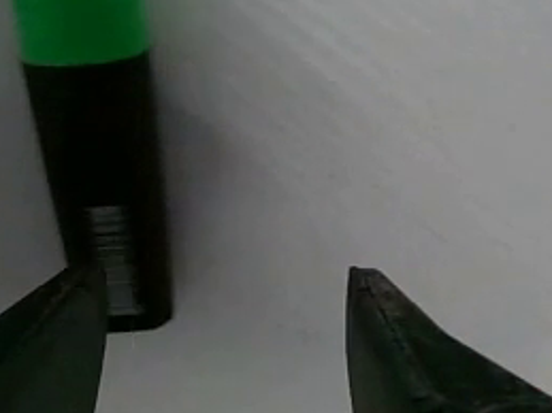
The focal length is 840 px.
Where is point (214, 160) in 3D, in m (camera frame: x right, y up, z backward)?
(-0.015, 0.011, -0.204)

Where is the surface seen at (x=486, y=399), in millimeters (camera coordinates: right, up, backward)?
(22, -20, -87)

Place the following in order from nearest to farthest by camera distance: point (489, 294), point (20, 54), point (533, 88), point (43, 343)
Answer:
point (43, 343), point (20, 54), point (533, 88), point (489, 294)

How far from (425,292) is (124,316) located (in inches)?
3.13

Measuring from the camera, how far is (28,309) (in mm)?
116

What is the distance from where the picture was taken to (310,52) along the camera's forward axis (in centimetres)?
19.2

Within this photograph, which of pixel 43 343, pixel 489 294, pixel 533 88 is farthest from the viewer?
pixel 489 294

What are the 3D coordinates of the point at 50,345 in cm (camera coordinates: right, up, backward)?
(-3.0, -1.8, -11.0)

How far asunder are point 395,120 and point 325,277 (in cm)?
4.7

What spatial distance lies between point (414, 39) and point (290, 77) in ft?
0.097

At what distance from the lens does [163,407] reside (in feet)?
0.786

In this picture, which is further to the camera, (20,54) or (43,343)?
(20,54)

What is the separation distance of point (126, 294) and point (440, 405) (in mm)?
131

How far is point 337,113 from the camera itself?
20.0 cm

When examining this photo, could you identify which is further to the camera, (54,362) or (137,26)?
(137,26)

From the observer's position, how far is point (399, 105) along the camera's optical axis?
0.200m

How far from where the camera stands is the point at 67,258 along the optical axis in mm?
202

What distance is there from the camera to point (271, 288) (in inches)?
8.75

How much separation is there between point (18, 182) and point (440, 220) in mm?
106

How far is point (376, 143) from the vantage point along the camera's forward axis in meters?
0.204

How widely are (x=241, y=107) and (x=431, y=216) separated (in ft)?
0.186

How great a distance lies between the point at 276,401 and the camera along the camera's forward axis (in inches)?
9.48
